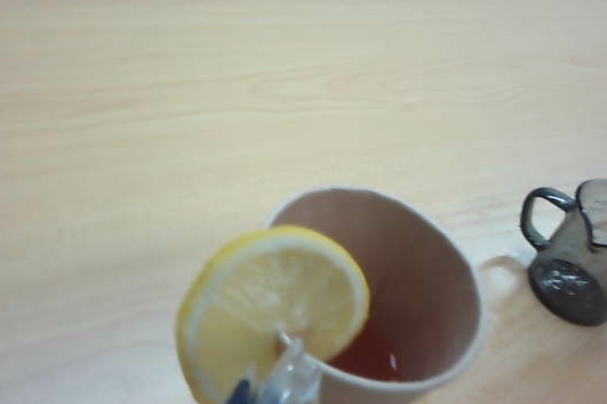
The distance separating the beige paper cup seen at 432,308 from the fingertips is 10.1 centimeters.
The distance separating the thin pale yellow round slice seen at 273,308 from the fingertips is 4.3 centimeters.
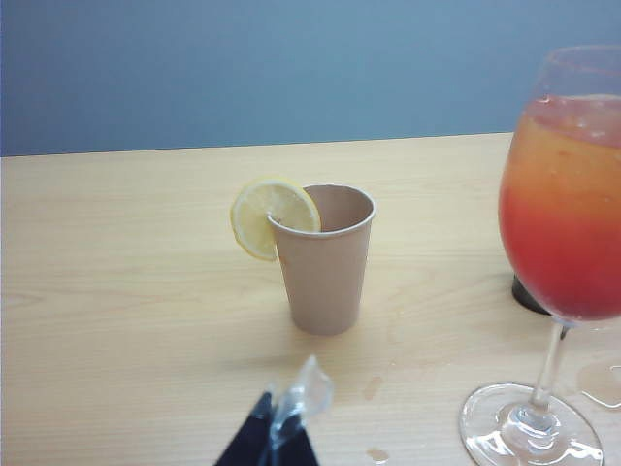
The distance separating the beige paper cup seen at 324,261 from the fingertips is 18.7 centimeters.
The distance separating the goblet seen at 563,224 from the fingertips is 11.6 centimeters.
